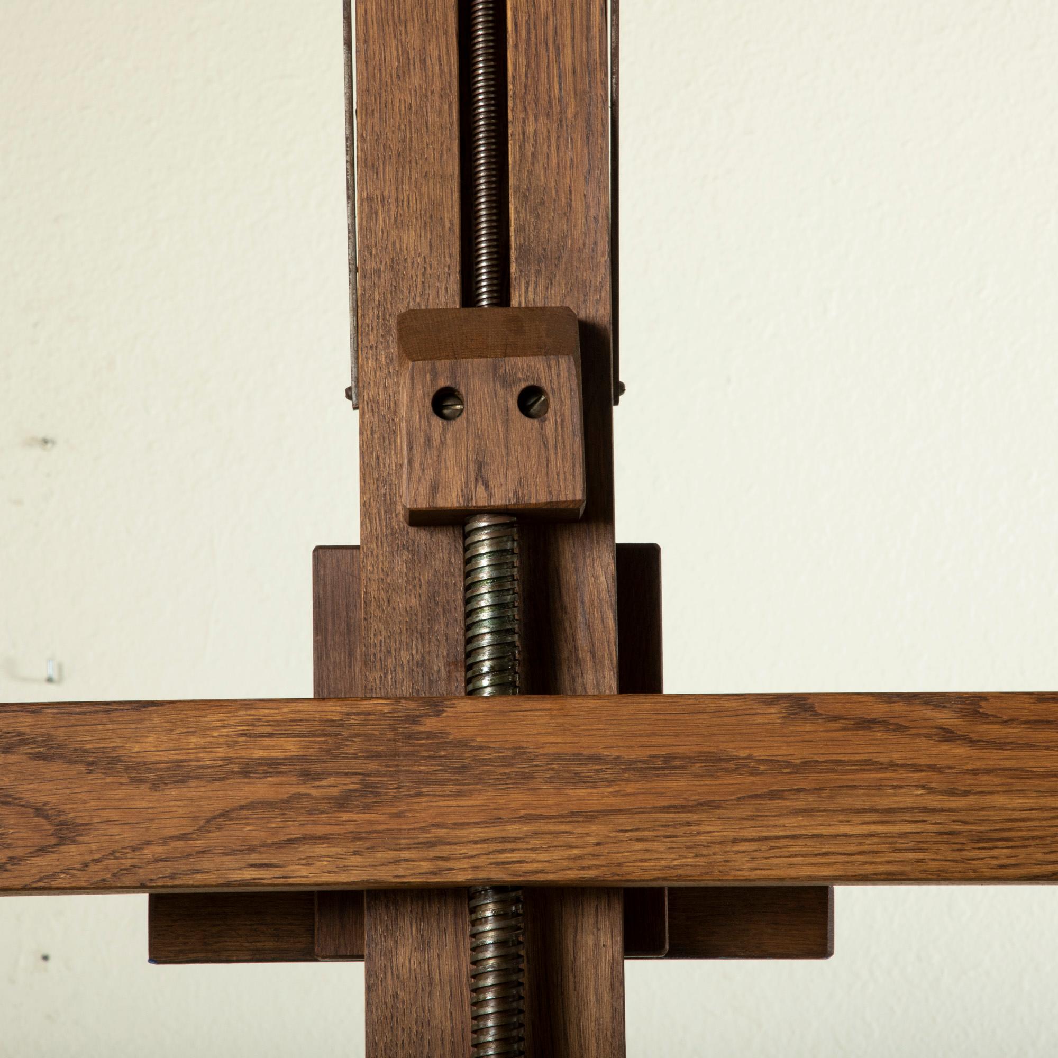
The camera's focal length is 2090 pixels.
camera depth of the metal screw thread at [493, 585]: 894 mm
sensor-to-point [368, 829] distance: 848 mm
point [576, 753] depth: 849 mm
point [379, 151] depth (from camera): 954 mm
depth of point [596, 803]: 847 mm
